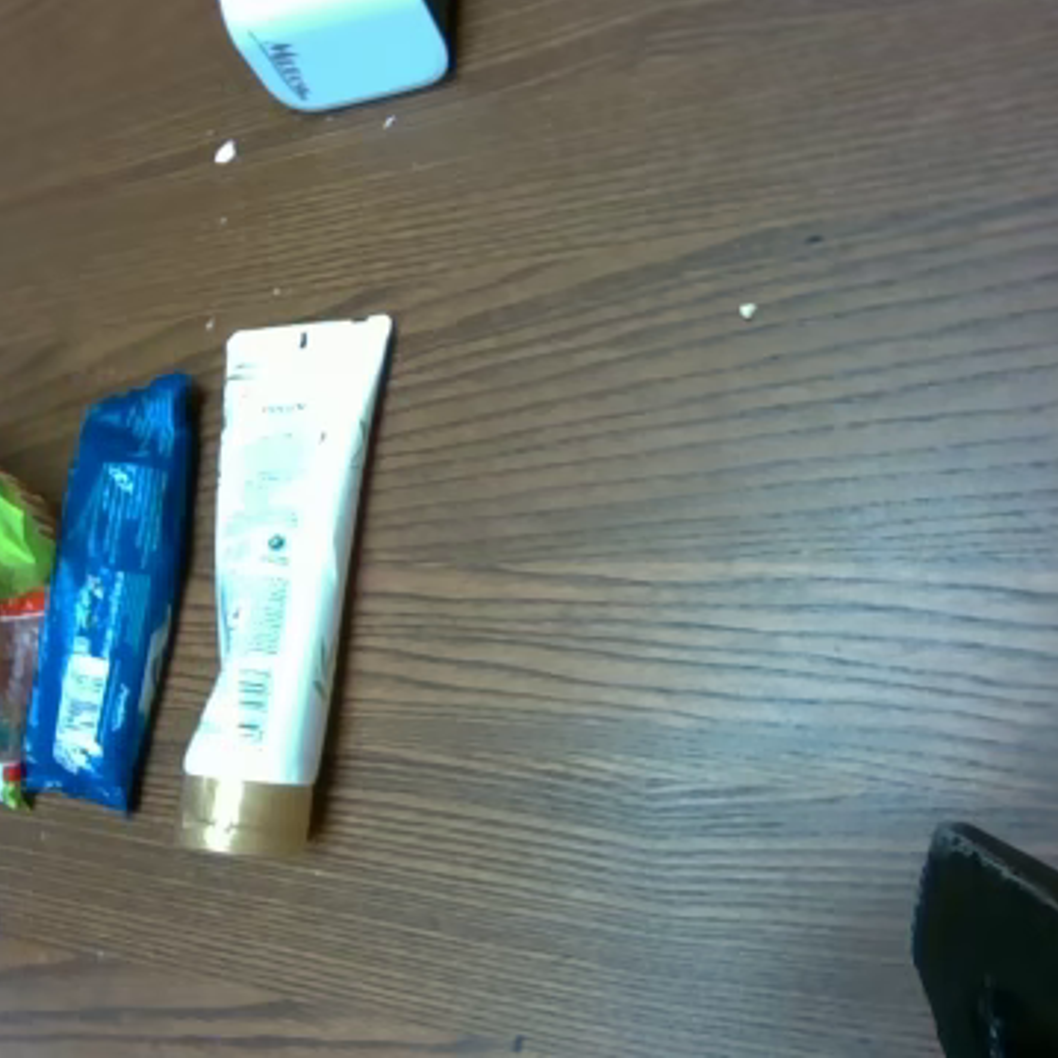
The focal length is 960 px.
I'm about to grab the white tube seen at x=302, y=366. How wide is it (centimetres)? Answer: about 4.9 cm
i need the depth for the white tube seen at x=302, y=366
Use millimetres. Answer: about 398 mm
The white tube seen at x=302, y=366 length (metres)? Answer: about 0.211 m
